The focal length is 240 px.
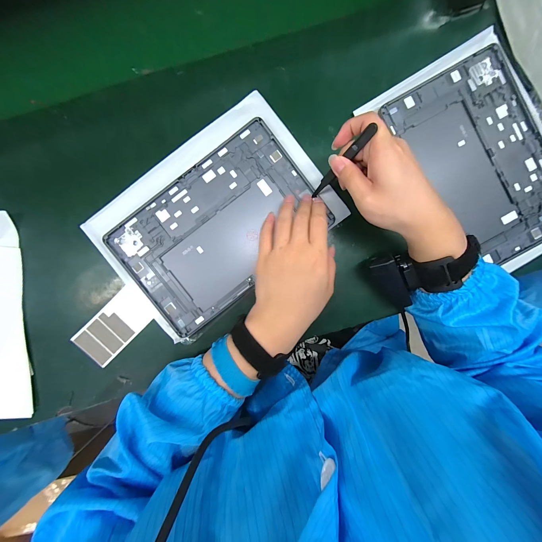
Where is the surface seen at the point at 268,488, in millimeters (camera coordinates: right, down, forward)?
(-2, 151, 167)

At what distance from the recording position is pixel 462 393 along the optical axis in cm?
18.9

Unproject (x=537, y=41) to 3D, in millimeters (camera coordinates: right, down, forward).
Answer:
(317, -274, 289)

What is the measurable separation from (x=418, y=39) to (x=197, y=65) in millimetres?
287

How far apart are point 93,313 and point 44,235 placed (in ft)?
0.382

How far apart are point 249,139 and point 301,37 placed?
14.0cm

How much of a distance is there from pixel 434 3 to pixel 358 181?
289 mm

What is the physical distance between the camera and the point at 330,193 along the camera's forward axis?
1.049ft

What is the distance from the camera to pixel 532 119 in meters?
0.310

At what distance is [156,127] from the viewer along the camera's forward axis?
12.79 inches

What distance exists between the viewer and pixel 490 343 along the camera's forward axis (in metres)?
0.247

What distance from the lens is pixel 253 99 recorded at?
309 millimetres

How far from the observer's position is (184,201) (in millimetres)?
313

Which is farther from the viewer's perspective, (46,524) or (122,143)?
(122,143)

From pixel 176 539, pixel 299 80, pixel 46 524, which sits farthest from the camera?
pixel 299 80

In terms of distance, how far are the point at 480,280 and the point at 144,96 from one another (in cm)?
44.7

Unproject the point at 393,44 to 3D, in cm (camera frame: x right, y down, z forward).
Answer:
(15.9, -29.4, 31.3)

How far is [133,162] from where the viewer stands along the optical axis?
1.086ft

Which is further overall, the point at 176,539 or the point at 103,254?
the point at 103,254

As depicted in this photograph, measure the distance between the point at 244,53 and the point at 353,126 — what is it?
18.9cm

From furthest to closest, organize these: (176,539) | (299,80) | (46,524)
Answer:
(299,80)
(46,524)
(176,539)

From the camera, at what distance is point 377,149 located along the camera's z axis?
0.219 metres

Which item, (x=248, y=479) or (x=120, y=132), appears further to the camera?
(x=120, y=132)
